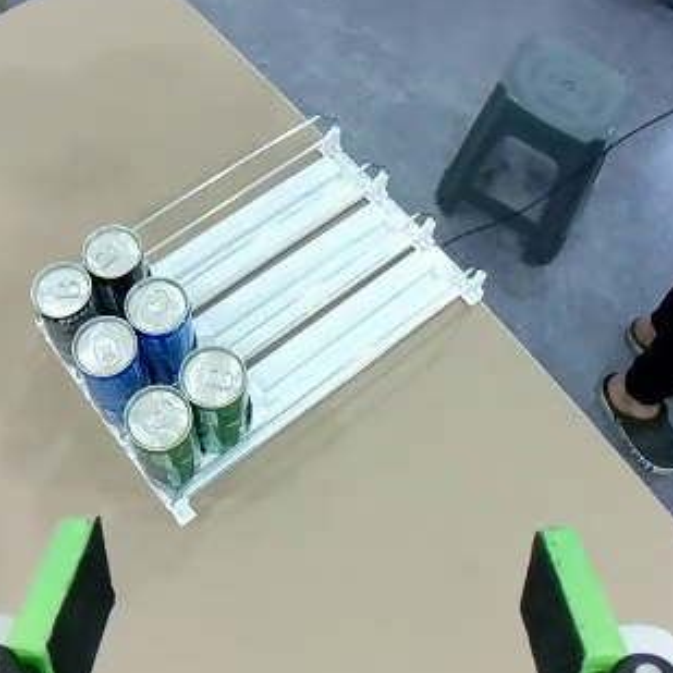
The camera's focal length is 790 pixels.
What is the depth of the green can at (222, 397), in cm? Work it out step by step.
Real span ≈ 4.3 cm
Edges: (190, 402), (246, 394)
Span in the image = √((246 - 190)² + (402 - 394)²) = 57 px
Depth = focal length · real span / span in the image = 790 · 4.3 / 57 = 59.6 cm
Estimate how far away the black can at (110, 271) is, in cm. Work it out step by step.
Real span ≈ 4.6 cm
Edges: (92, 277), (144, 261)
Span in the image = √((144 - 92)² + (277 - 261)²) = 54 px
Depth = focal length · real span / span in the image = 790 · 4.6 / 54 = 67.3 cm
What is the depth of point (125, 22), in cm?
93.3
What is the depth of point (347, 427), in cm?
72.9
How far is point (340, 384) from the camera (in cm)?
74.2
